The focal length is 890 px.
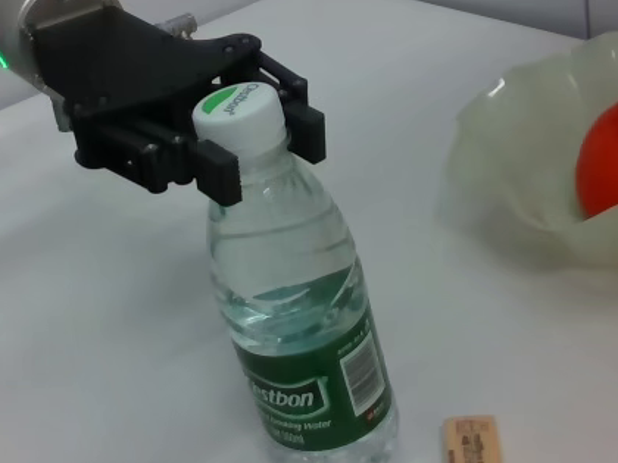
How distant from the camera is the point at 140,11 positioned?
37.26 inches

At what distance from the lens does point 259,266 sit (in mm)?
336

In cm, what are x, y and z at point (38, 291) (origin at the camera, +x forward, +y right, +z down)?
(58.6, -18.0, 4.0)

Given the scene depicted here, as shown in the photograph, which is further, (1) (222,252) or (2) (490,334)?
(2) (490,334)

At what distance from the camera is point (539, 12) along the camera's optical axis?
0.771m

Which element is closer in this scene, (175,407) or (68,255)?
(175,407)

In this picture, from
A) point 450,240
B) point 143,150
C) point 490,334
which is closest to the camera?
point 143,150

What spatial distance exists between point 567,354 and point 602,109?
206 mm

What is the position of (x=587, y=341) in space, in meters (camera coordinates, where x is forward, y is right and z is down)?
(0.438, 0.134, 0.053)

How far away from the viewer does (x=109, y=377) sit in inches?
19.46

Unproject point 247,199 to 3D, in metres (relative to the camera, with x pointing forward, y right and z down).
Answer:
(0.328, -0.023, -0.012)

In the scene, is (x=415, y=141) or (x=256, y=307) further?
(x=415, y=141)

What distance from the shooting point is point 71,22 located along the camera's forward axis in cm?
41.8

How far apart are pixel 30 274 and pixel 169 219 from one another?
103 mm

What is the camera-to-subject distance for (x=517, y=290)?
481 millimetres

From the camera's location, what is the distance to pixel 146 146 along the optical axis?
33.3 centimetres

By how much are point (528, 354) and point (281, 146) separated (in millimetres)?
185

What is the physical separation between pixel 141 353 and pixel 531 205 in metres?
0.243

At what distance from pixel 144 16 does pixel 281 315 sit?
68.5 cm

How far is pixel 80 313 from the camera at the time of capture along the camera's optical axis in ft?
1.817

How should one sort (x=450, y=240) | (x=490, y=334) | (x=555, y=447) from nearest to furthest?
(x=555, y=447)
(x=490, y=334)
(x=450, y=240)

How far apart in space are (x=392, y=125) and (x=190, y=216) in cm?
17.0

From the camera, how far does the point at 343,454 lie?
38.1 cm
